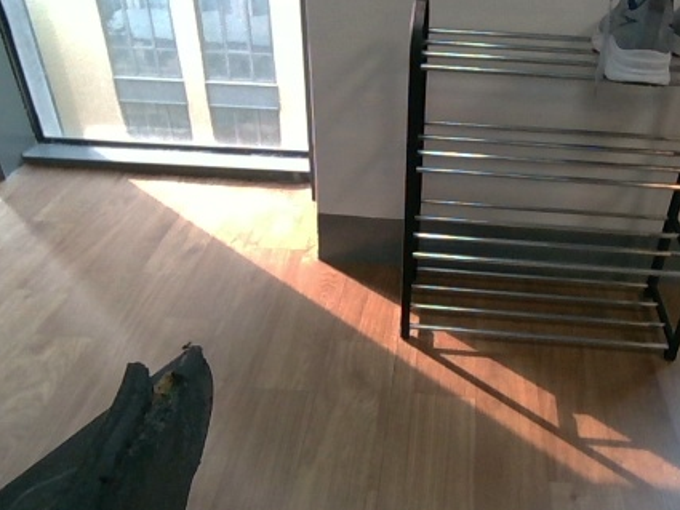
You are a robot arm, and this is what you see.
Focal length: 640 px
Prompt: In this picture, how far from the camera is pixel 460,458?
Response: 35.9 inches

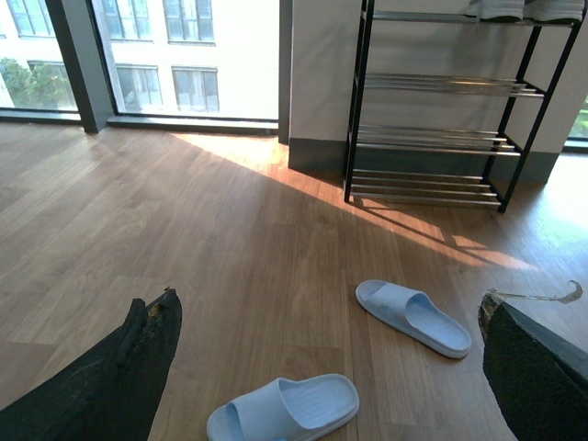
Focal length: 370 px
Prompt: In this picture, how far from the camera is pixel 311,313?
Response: 30.4 inches

